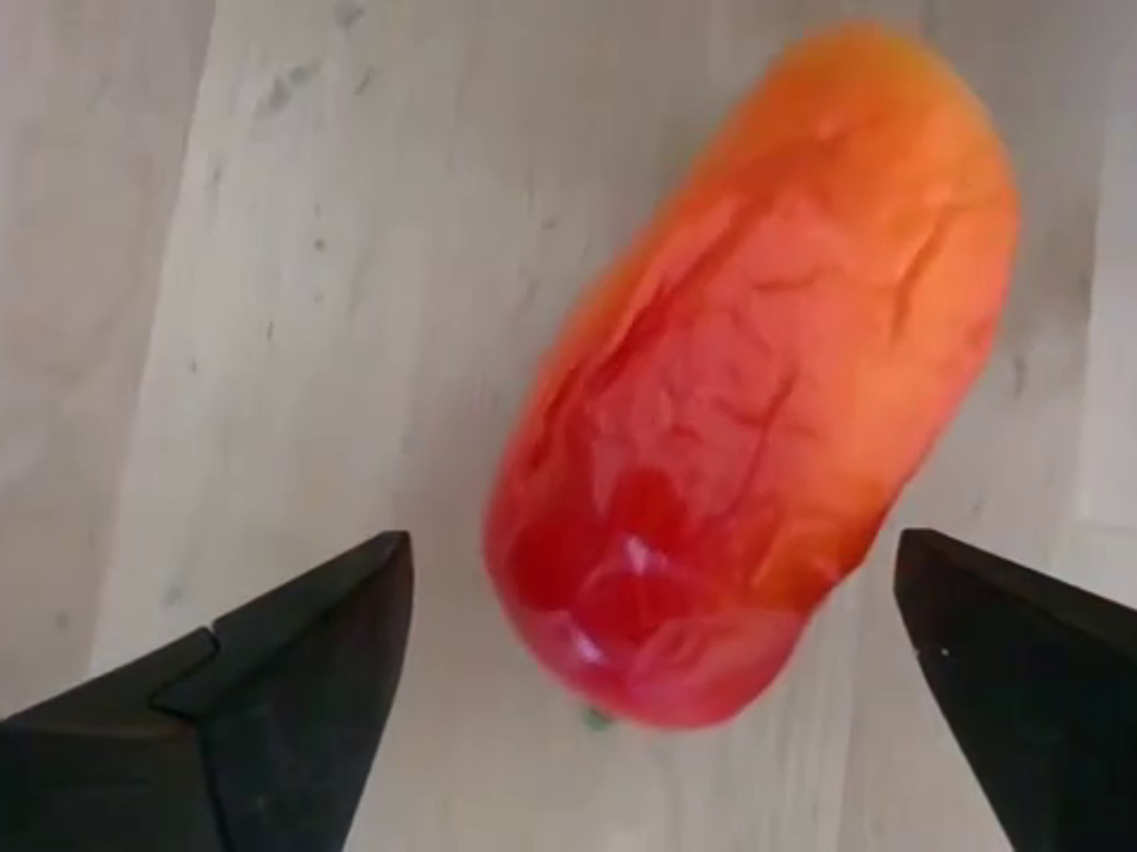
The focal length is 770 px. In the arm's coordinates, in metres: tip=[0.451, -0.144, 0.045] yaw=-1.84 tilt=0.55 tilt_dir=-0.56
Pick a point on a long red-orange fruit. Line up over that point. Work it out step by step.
Long red-orange fruit: at (754, 391)
Where the gripper would land: (651, 561)
Gap right in the image ≈ 0.009 m
Gap up in the image ≈ 0.022 m
Image right, in the arm's axes = (cos(yaw), sin(yaw)) = (cos(-1.84), sin(-1.84)) = (-0.266, -0.964)
Image up, in the arm's axes = (-sin(yaw), cos(yaw)) = (0.964, -0.266)
Move = gap right × image right + gap up × image up = 0.009 × (-0.266, -0.964) + 0.022 × (0.964, -0.266) = (0.019, -0.015) m
New position = tip + move = (0.451, -0.144) + (0.019, -0.015) = (0.470, -0.159) m
Distance to move = √(0.019² + (-0.015)²) = 0.024 m
Lined up to begin with (within 0.02 m)? 0.024 ≥ 0.02, so no
